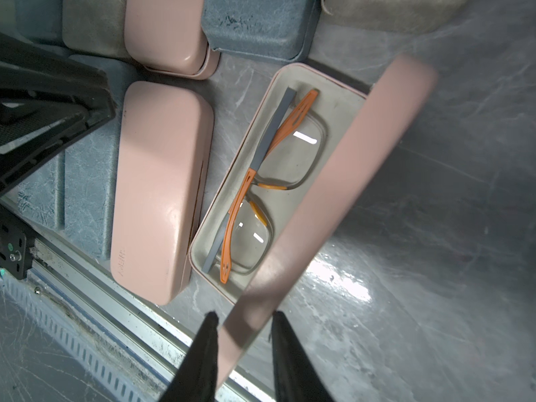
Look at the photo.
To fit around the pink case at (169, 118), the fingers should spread 7.2 centimeters.
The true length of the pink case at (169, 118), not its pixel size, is 16.2 centimeters.
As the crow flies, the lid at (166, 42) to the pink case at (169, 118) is 4.7 centimeters.
